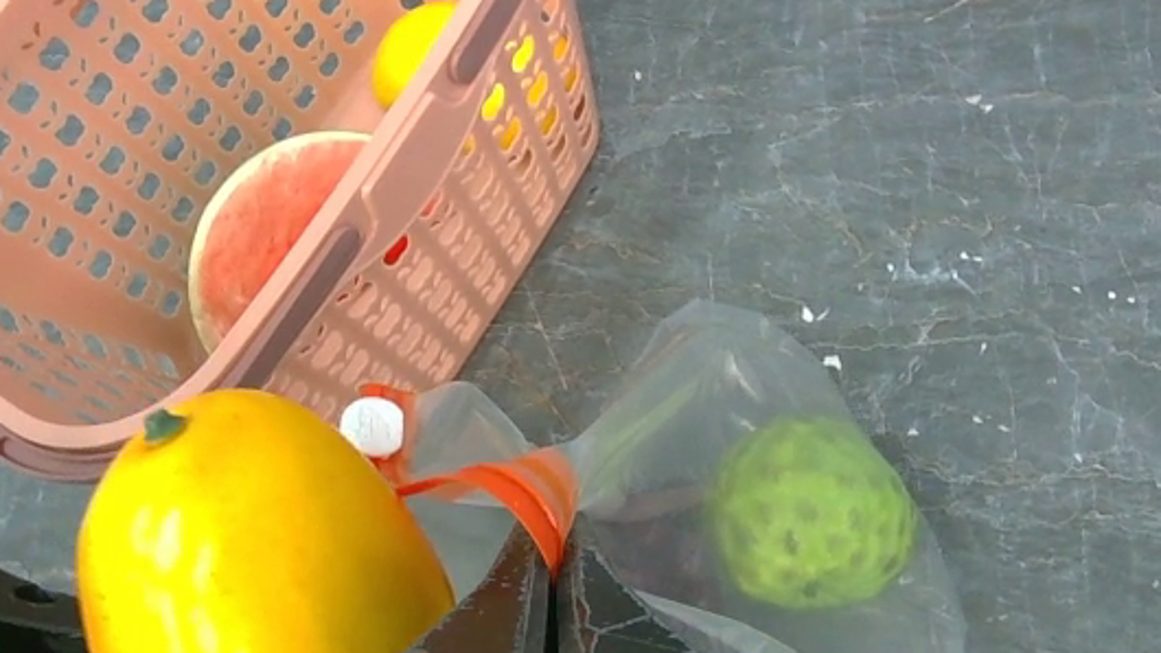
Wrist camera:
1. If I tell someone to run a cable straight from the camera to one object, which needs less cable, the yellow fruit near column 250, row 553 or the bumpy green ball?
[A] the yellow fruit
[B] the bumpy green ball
A
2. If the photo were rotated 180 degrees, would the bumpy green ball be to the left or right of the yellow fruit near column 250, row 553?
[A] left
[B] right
A
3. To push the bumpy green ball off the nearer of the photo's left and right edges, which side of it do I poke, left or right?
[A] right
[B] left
B
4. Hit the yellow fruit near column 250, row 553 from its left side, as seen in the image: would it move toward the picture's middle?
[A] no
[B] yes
B
